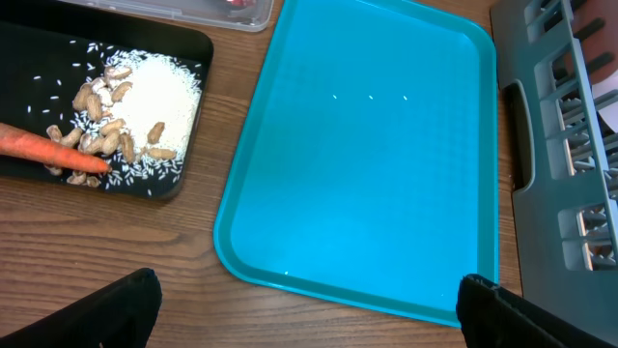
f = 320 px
gripper-frame vertical shift to the black tray near (42, 23) - Up by 0.071 m.
the teal serving tray near (357, 222) vs the carrot closer to fingers - The teal serving tray.
the black tray near (42, 23) lateral offset - Left by 0.289 m.
